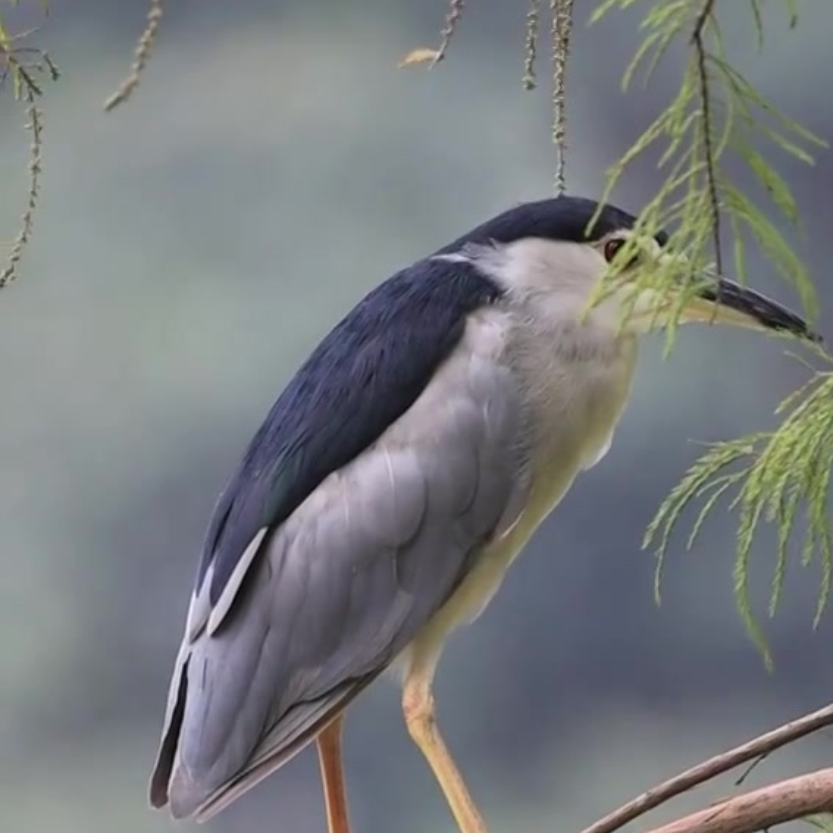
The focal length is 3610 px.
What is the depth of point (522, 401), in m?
1.766
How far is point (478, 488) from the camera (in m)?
1.769
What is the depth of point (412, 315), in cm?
178.9
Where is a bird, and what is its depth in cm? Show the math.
Pixel: (416, 504)
Opposite edges: (202, 814), (608, 204)
Apparent size = sqrt((608 - 202)^2 + (814 - 204)^2) = 733 px
Actual size ≈ 36.0 cm
Distance from the camera = focal length * actual size / apparent size = 3610 * 36.0 / 733 = 177.3 cm
